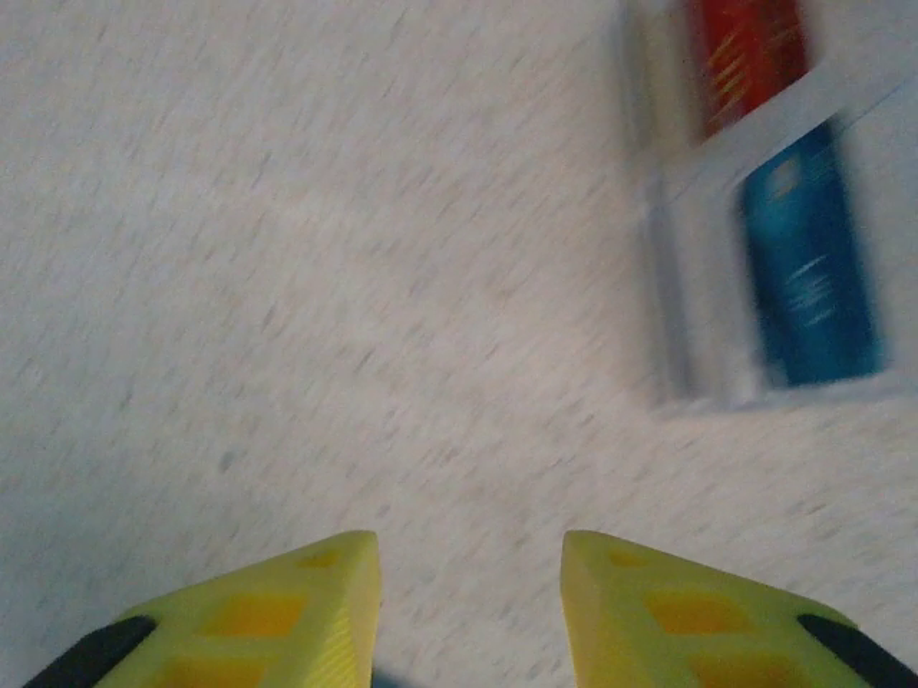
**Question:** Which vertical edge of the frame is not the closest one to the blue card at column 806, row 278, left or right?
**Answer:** left

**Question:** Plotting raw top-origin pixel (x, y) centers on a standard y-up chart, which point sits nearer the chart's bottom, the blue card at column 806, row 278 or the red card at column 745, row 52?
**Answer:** the red card

